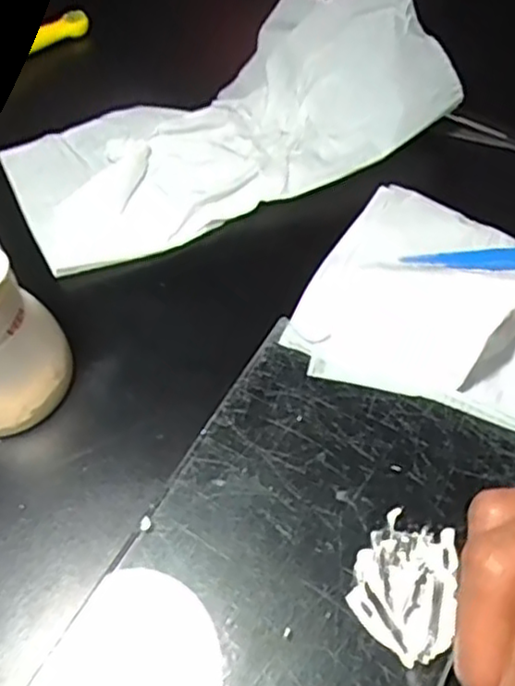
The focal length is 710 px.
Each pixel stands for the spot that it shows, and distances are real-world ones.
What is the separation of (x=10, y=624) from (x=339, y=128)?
231 millimetres

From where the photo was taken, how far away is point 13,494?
233 mm

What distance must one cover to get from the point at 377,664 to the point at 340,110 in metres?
0.222

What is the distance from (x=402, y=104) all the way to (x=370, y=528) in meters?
0.179

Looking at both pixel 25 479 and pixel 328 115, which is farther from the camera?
pixel 328 115

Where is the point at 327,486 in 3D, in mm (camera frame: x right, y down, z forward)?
(23, 47, 230)

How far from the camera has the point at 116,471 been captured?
23.6cm

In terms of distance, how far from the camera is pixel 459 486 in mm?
229

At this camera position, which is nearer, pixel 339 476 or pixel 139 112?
pixel 339 476

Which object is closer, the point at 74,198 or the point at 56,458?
the point at 56,458

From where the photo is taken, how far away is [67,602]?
8.31 inches

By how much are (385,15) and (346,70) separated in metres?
0.027

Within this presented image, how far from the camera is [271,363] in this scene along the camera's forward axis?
25.4 centimetres

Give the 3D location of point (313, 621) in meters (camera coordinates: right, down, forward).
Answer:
(0.017, 0.083, 0.206)

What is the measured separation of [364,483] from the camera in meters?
0.230

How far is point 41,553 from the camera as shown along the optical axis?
0.221 meters

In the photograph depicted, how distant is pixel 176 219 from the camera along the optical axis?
11.46 inches

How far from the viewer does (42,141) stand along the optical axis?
0.315 m

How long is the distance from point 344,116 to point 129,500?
0.611 feet

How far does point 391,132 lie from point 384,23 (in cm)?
4.7

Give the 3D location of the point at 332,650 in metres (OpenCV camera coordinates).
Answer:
(0.022, 0.089, 0.202)
